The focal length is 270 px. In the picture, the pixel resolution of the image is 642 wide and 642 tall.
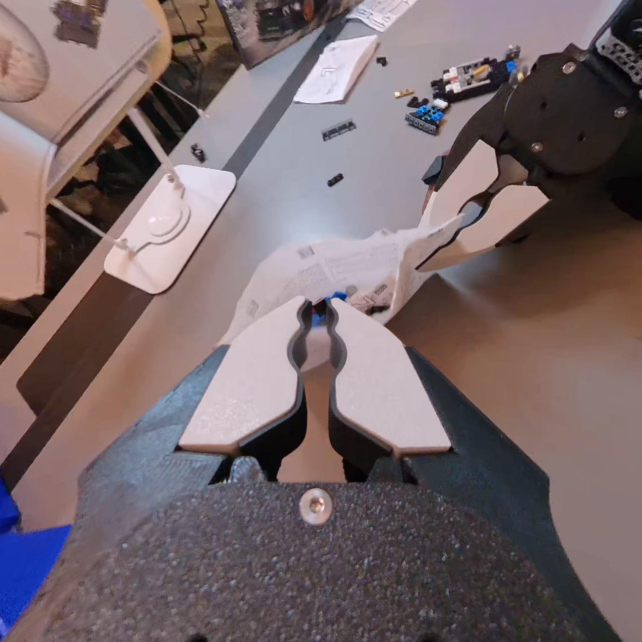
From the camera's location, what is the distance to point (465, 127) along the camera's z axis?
0.606ft

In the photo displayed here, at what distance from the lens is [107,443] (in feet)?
1.06

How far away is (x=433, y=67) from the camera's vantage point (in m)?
0.39

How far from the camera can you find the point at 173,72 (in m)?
2.11

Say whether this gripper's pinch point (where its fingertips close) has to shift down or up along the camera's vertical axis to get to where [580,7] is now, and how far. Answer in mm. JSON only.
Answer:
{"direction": "up", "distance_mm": 395}

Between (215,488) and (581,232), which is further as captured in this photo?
(581,232)

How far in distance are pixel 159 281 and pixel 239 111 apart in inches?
13.78

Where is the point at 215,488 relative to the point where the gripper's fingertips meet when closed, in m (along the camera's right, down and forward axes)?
(-0.019, 0.041, -0.092)

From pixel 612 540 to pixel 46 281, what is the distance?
2.47 m

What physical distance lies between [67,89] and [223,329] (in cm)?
26.6

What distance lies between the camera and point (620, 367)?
213 mm

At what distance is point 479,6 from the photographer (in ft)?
1.33

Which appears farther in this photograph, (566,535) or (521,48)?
(521,48)

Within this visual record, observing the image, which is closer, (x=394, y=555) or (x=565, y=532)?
(x=394, y=555)

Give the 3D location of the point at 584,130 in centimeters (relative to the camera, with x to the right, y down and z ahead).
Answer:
(16.2, -11.7, 16.6)

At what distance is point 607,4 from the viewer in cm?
33.8

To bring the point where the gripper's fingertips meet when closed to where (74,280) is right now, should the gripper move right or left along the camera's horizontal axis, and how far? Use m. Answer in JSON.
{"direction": "left", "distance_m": 0.419}

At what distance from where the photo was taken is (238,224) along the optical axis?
39.1 centimetres

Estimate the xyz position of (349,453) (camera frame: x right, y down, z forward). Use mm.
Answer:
(8, 36, 73)

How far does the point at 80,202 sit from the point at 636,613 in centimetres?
267.3

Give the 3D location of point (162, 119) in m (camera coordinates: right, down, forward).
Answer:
(-0.993, -1.256, 1.682)

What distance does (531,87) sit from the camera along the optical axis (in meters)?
0.17

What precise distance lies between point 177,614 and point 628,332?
1.071ft

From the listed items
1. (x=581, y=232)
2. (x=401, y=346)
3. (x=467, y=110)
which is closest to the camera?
(x=401, y=346)

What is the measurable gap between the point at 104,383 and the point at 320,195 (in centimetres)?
38.3

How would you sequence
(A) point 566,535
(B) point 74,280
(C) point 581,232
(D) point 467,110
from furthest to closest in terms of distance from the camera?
(B) point 74,280, (D) point 467,110, (C) point 581,232, (A) point 566,535

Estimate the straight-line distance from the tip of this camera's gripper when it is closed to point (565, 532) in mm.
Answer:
240
